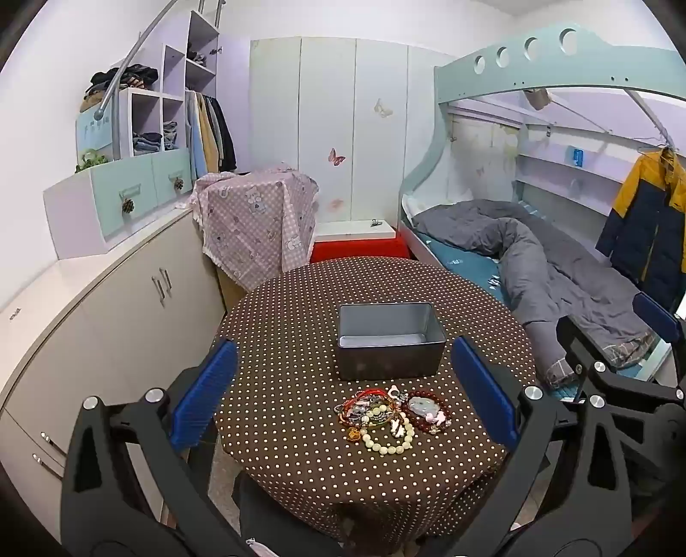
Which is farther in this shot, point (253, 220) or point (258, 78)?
point (258, 78)

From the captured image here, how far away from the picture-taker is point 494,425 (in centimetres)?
6.4

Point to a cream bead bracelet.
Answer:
(388, 441)

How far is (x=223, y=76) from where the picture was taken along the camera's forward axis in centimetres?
131.9

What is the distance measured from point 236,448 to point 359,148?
1873 millimetres

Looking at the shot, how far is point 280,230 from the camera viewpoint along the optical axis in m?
1.22

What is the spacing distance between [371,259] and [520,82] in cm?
108.4

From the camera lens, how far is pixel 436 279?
581 mm

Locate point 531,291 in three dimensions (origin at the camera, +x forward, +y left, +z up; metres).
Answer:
(0.763, -0.659, -0.095)

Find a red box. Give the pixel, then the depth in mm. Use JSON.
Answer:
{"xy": [358, 249], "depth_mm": 1724}

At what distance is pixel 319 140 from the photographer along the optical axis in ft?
5.62

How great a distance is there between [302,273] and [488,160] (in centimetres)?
200.5

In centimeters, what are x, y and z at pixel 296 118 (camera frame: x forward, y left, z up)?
(162.2, 33.3, 101.6)

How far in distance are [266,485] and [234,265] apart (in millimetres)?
1187

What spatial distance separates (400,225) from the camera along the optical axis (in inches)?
77.74

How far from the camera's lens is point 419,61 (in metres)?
1.48

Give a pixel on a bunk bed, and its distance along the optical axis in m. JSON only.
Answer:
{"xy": [536, 257], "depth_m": 0.907}

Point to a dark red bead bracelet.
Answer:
(429, 411)

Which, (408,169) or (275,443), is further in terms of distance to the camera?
(408,169)

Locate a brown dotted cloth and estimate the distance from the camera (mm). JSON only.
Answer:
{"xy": [292, 343], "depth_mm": 407}

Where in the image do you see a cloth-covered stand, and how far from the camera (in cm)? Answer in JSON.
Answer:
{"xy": [257, 223], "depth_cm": 120.2}

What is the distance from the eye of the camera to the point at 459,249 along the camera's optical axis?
1392 mm
